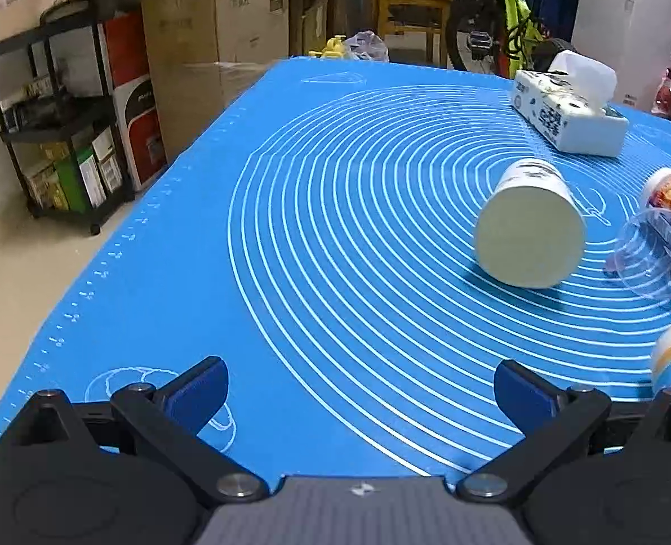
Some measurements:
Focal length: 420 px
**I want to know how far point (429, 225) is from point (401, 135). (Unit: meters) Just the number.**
0.15

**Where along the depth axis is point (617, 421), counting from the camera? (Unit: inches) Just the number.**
3

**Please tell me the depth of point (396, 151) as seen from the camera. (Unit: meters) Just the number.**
0.37

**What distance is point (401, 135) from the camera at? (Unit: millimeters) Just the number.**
399

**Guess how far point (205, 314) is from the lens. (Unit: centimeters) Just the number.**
23

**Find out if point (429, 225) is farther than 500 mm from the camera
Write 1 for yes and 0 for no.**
0

